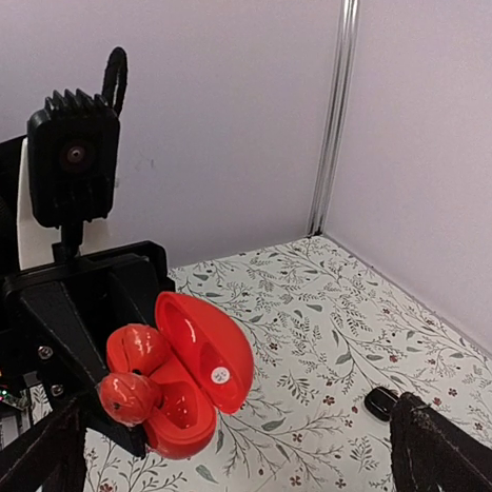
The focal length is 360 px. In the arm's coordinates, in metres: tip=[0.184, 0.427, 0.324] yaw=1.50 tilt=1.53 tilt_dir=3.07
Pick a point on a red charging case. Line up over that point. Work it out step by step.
Red charging case: at (204, 376)
Going straight down, the gripper lands at: (237, 421)
Error right in the image ≈ -0.010 m
Error up in the image ≈ 0.014 m
Image right, in the arm's axes = (cos(yaw), sin(yaw)) = (cos(1.50), sin(1.50)) = (0.071, 0.997)
Image up, in the arm's axes = (-sin(yaw), cos(yaw)) = (-0.997, 0.071)
Move = error right · image right + error up · image up = -0.010 · (0.071, 0.997) + 0.014 · (-0.997, 0.071) = (-0.015, -0.009) m
New position = tip + move = (0.184, 0.427) + (-0.015, -0.009) = (0.169, 0.418) m
Distance to move = √((-0.015)² + (-0.009)²) = 0.017 m
Lined up to begin with (within 0.02 m)? 0.017 < 0.02, so yes
